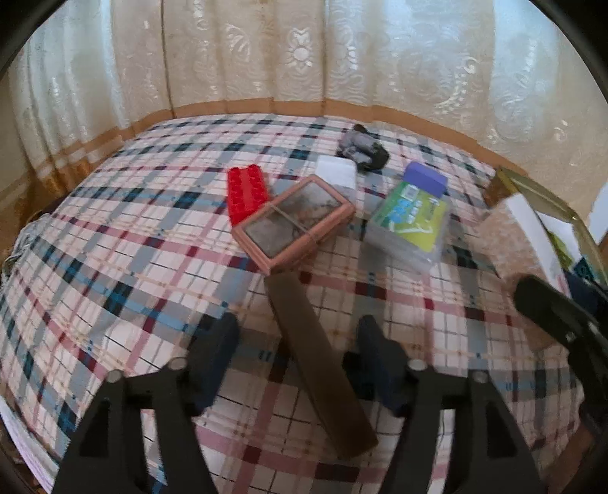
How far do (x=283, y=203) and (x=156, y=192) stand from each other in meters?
0.154

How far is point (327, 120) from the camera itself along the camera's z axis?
33.5cm

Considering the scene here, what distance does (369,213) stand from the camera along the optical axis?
184mm

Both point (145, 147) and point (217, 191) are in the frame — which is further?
point (145, 147)

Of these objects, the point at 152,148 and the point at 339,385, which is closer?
the point at 339,385

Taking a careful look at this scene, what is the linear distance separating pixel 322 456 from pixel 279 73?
453 millimetres

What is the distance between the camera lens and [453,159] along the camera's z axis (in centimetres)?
28.2

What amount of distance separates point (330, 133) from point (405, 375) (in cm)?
31.3

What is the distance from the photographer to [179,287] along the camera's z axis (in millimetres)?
137

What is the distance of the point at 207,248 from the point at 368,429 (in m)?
0.147

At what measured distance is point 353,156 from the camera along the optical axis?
0.193 meters

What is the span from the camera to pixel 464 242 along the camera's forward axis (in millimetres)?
170

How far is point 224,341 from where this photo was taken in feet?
0.310

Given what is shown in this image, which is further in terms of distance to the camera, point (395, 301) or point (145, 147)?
point (145, 147)

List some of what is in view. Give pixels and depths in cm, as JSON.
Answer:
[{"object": "purple block", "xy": [424, 182], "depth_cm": 16.8}, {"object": "pink framed box", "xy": [295, 221], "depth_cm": 14.1}, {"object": "green label", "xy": [409, 224], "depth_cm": 14.1}, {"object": "long brown bar", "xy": [315, 361], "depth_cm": 8.9}, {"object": "small white box", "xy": [336, 173], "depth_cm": 18.1}, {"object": "red brick", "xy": [246, 193], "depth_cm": 16.8}]

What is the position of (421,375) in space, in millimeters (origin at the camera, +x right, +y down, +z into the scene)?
(44, 41, 66)

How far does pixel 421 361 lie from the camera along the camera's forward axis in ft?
0.238

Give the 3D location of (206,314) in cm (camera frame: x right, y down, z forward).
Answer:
(-5.3, 3.2, 12.6)
